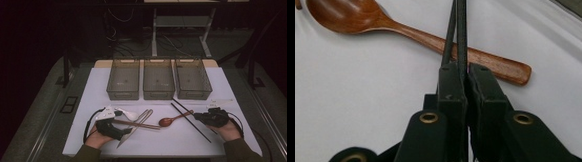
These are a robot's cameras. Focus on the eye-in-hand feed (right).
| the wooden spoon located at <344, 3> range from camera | 176 mm |
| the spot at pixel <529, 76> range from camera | 147 mm |
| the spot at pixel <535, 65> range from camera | 157 mm |
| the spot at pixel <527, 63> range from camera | 158 mm |
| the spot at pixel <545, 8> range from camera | 176 mm |
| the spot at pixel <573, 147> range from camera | 133 mm |
